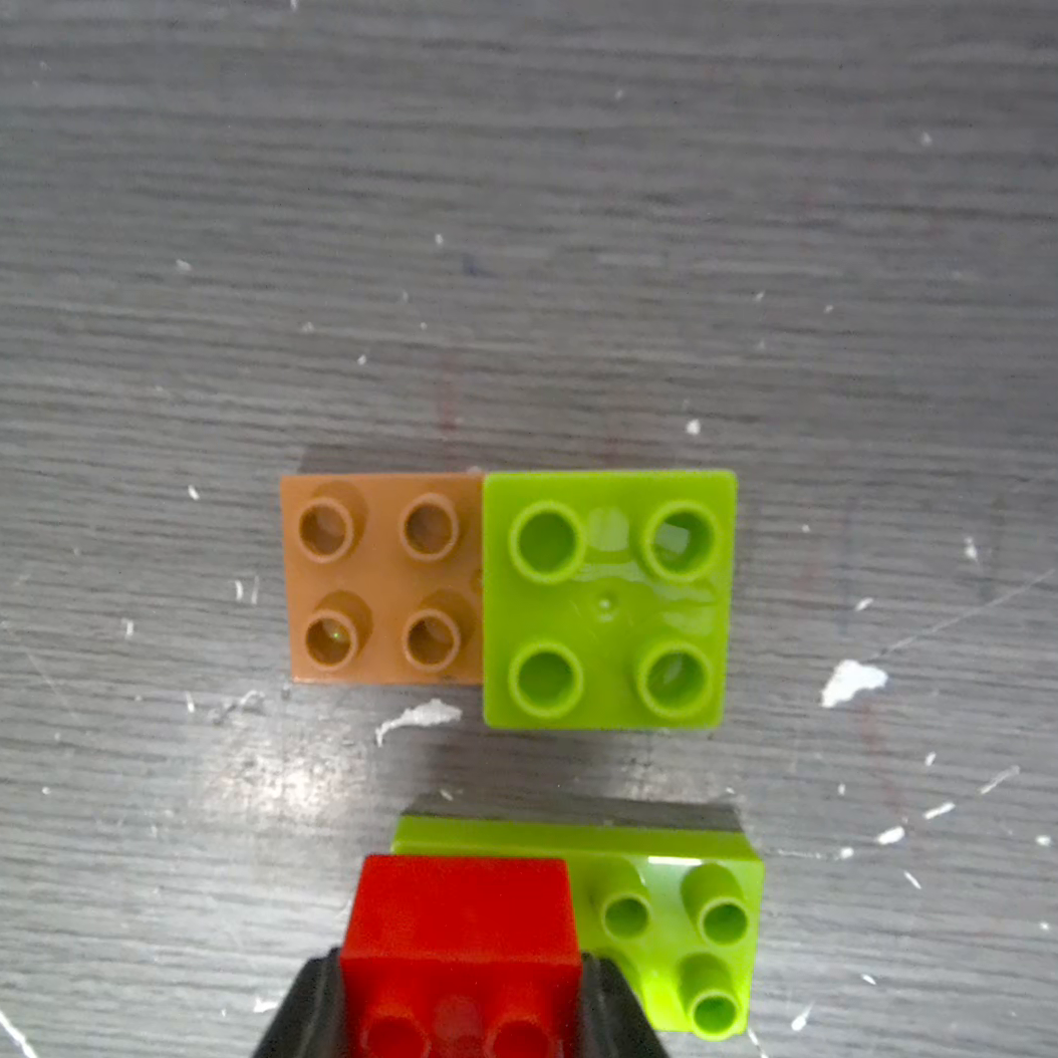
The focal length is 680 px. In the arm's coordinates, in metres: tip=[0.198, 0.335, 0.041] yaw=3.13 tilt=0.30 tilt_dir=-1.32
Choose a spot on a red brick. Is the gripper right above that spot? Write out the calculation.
Red brick: pixel (457, 906)
Spot straight below the gripper: (488, 990)
Error right in the image ≈ -0.005 m
Error up in the image ≈ 0.011 m
Image right, in the arm's axes = (cos(yaw), sin(yaw)) = (cos(3.13), sin(3.13)) = (-1.000, 0.012)
Image up, in the arm's axes = (-sin(yaw), cos(yaw)) = (-0.012, -1.000)
Move = error right × image right + error up × image up = -0.005 × (-1.000, 0.012) + 0.011 × (-0.012, -1.000) = (0.005, -0.011) m
Target = tip + move = (0.198, 0.335) + (0.005, -0.011) = (0.203, 0.324) m
Distance to move = √(0.005² + (-0.011)²) = 0.012 m
Lined up (within 0.02 m)? 0.012 < 0.02, so yes
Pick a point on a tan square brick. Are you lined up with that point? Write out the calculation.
Tan square brick: pixel (379, 578)
Spot straight below the gripper: (488, 990)
Error right in the image ≈ -0.019 m
Error up in the image ≈ 0.052 m
Image right, in the arm's axes = (cos(yaw), sin(yaw)) = (cos(3.13), sin(3.13)) = (-1.000, 0.012)
Image up, in the arm's axes = (-sin(yaw), cos(yaw)) = (-0.012, -1.000)
Move = error right × image right + error up × image up = -0.019 × (-1.000, 0.012) + 0.052 × (-0.012, -1.000) = (0.018, -0.052) m
Target = tip + move = (0.198, 0.335) + (0.018, -0.052) = (0.216, 0.283) m
Distance to move = √(0.018² + (-0.052)²) = 0.055 m
Lined up (within 0.02 m)? 0.055 ≥ 0.02, so no
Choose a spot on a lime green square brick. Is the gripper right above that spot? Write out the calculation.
Lime green square brick: pixel (610, 595)
Spot straight below the gripper: (488, 990)
Error right in the image ≈ 0.014 m
Error up in the image ≈ 0.053 m
Image right, in the arm's axes = (cos(yaw), sin(yaw)) = (cos(3.13), sin(3.13)) = (-1.000, 0.012)
Image up, in the arm's axes = (-sin(yaw), cos(yaw)) = (-0.012, -1.000)
Move = error right × image right + error up × image up = 0.014 × (-1.000, 0.012) + 0.053 × (-0.012, -1.000) = (-0.015, -0.053) m
Target = tip + move = (0.198, 0.335) + (-0.015, -0.053) = (0.183, 0.282) m
Distance to move = √((-0.015)² + (-0.053)²) = 0.055 m
Lined up (within 0.02 m)? 0.055 ≥ 0.02, so no
